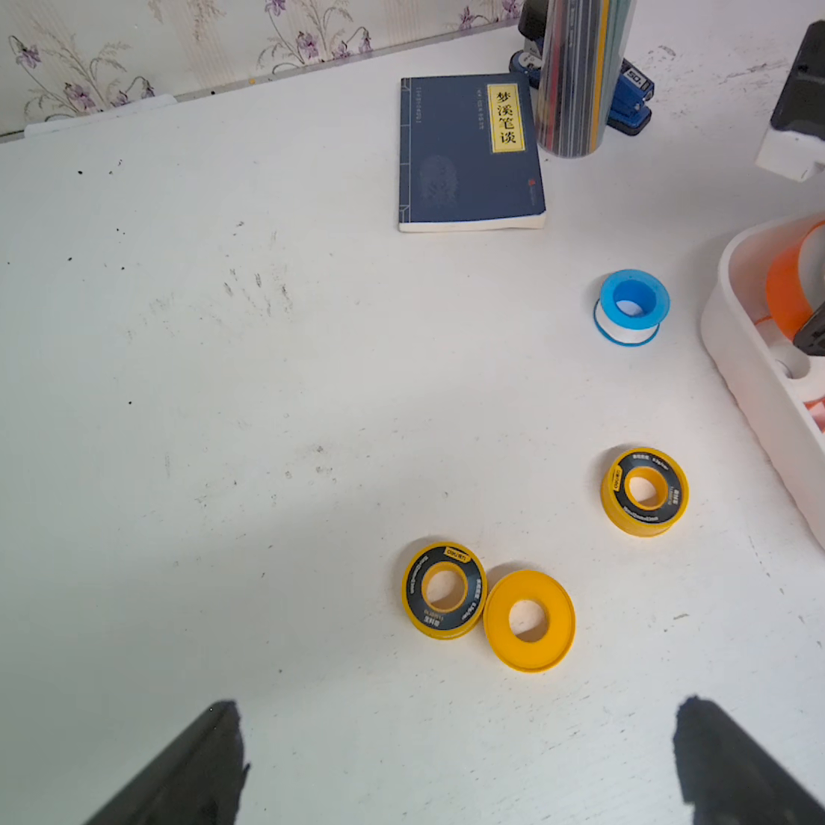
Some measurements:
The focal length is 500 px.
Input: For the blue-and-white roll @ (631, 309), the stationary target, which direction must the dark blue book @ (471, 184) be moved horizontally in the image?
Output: right
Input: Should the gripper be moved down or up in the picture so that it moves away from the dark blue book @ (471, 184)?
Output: down
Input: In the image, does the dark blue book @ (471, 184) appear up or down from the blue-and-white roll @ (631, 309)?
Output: up
